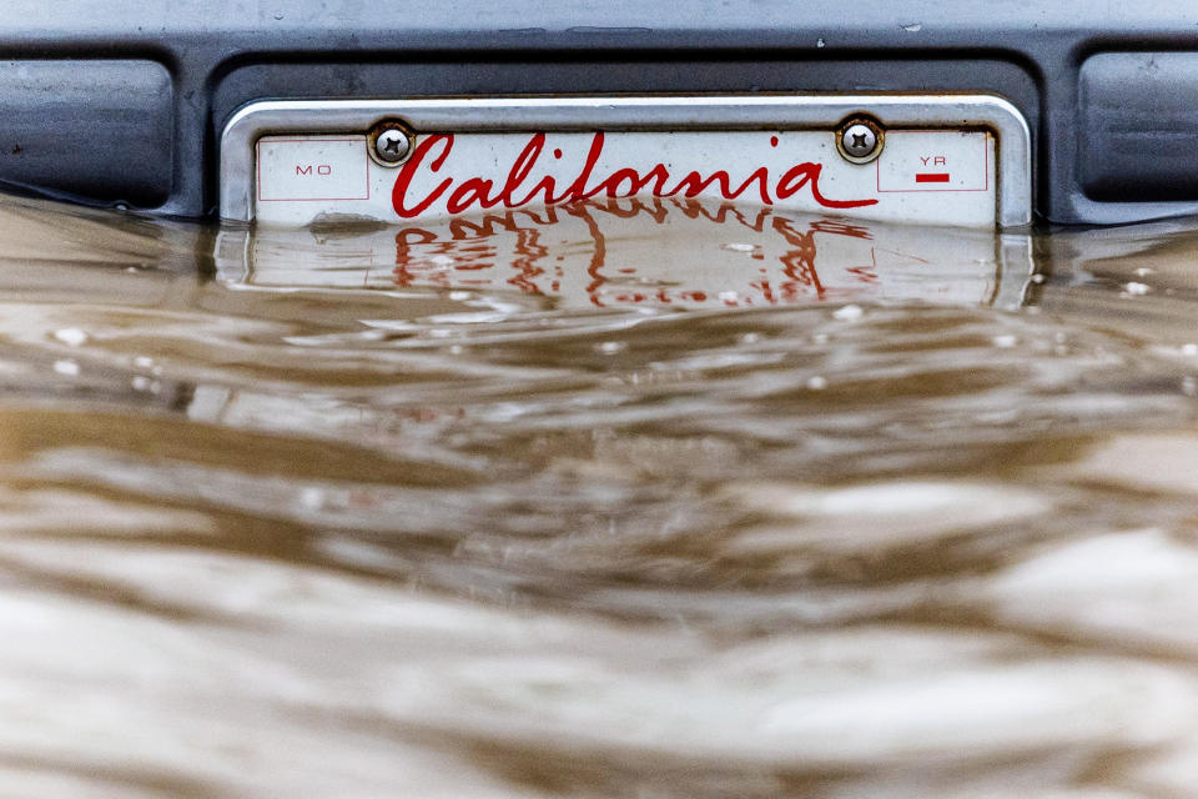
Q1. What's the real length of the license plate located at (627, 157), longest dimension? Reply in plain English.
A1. End to end, the license plate located at (627, 157) spans about 30.7 cm.

